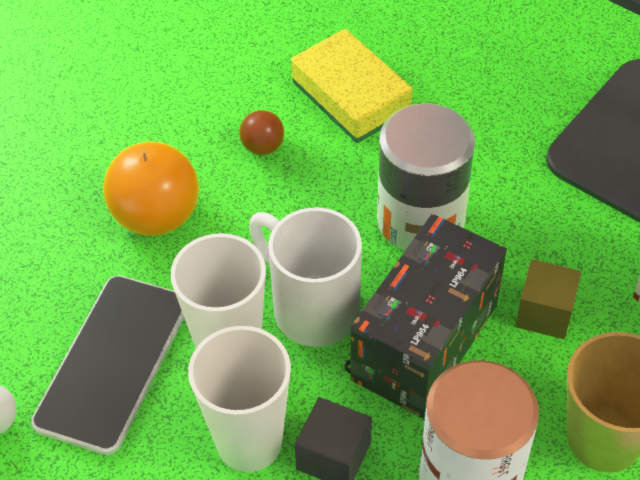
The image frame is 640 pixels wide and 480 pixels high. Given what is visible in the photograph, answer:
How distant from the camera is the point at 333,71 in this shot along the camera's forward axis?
1.104 meters

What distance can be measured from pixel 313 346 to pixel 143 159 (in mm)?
204

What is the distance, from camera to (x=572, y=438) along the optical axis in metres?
0.891

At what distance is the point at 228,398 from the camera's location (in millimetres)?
905

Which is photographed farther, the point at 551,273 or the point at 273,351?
the point at 551,273

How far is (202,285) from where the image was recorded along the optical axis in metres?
0.925

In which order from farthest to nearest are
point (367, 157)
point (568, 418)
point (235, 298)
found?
1. point (367, 157)
2. point (235, 298)
3. point (568, 418)

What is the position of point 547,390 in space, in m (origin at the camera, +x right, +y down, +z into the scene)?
(0.174, 0.115, 0.941)

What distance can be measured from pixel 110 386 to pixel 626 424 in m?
0.391

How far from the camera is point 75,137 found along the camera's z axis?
3.622 feet

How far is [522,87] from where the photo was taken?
3.712ft

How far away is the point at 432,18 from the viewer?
118.8 cm

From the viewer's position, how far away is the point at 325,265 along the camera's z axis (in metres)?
0.992

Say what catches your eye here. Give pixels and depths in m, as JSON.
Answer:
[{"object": "phone", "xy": [110, 366], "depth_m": 0.950}, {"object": "cup", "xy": [219, 284], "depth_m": 0.933}]

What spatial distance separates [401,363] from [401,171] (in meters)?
0.152

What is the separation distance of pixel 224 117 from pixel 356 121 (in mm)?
127

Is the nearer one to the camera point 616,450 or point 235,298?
point 616,450

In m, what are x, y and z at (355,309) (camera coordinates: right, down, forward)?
(0.028, 0.054, 0.958)
